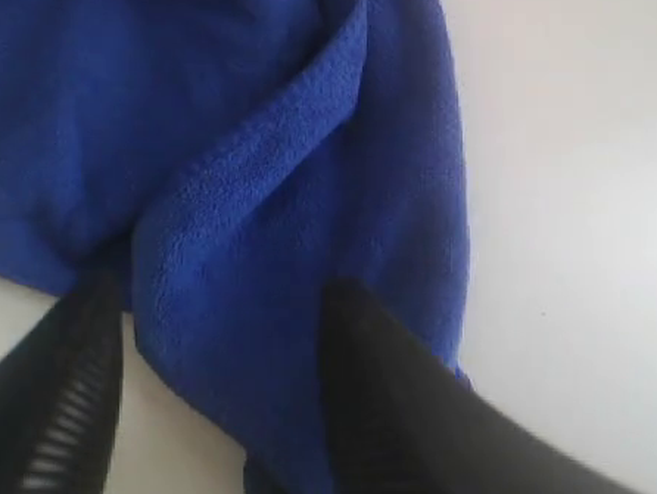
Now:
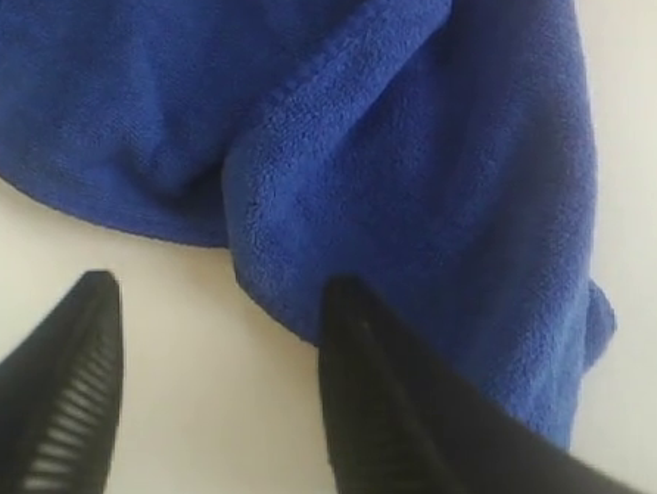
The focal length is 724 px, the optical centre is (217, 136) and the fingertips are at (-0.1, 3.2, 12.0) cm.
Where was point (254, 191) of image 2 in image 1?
[162, 256]
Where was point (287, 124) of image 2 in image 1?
[200, 195]
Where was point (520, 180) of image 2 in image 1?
[402, 266]
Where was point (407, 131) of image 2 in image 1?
[308, 214]
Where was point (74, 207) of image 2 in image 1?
out of view
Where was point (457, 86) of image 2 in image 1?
[355, 175]
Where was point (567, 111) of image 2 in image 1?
[448, 210]
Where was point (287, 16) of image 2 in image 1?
[210, 96]
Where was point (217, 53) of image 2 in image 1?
[140, 122]
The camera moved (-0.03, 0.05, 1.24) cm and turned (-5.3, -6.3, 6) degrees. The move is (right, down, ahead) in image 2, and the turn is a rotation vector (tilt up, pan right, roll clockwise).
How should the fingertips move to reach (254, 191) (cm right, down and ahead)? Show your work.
Match in image 1: (162, 256)
Lens distortion: small
Corrected for the turn = (162, 256) rotated by (5.3, 6.3, -6) degrees = (251, 189)
Parallax in x = 251 - 254 = -3 px, too small to triangulate
Depth ≈ 20.9 cm
Right of the camera = (x - centre x) * depth / focal length = (254 - 217) * 20.9 / 724 = 1.1 cm
Down from the camera = (y - centre y) * depth / focal length = (191 - 136) * 20.9 / 724 = 1.6 cm
Offset = (right, down, depth) - fingertips = (1.1, 1.6, 20.9) - (-0.1, 3.2, 12.0) = (1.2, -1.6, 8.9) cm
Would the fingertips close on that exact spot? no
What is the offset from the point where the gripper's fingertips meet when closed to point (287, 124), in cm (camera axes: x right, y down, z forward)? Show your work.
Match in image 1: (200, 195)
Lens distortion: small
Corrected for the turn = (200, 195) rotated by (5.3, 6.3, -6) degrees = (282, 125)
Parallax in x = 282 - 287 = -5 px, too small to triangulate
Depth ≈ 20.8 cm
Right of the camera = (x - centre x) * depth / focal length = (287 - 217) * 20.8 / 724 = 2.0 cm
Down from the camera = (y - centre y) * depth / focal length = (124 - 136) * 20.8 / 724 = -0.3 cm
Offset = (right, down, depth) - fingertips = (2.0, -0.3, 20.8) - (-0.1, 3.2, 12.0) = (2.1, -3.5, 8.8) cm
Would the fingertips close on that exact spot? no
